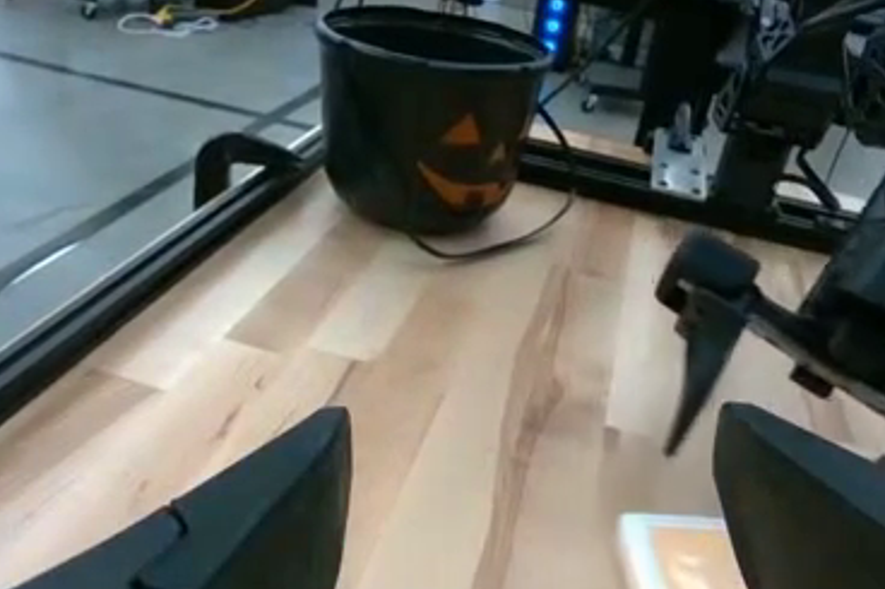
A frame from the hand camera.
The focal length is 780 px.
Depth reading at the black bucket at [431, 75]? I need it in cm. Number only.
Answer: 50.4
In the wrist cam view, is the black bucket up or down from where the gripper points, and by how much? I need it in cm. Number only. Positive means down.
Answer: -2.0
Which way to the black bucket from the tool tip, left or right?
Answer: left
